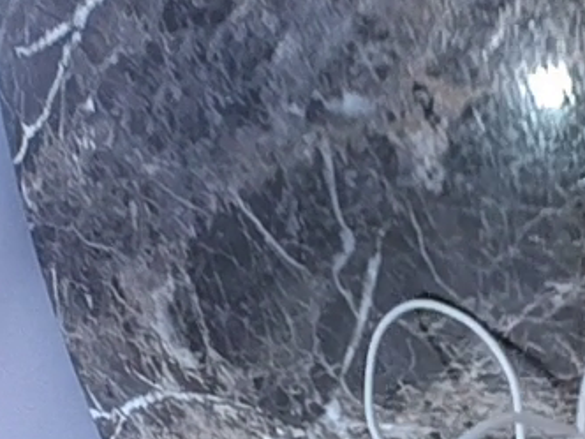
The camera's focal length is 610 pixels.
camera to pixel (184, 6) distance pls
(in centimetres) The depth is 19.6 cm.
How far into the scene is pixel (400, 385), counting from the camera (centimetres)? Maybe 16.5 cm.
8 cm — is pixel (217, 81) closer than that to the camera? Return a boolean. false
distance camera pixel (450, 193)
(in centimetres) I'd say 14.0 cm.
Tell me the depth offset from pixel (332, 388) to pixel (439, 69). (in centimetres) Something like -5.2 cm.
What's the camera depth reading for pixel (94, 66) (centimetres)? Maybe 25.0 cm.
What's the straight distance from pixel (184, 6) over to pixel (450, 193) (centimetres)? Roughly 11.5 cm.
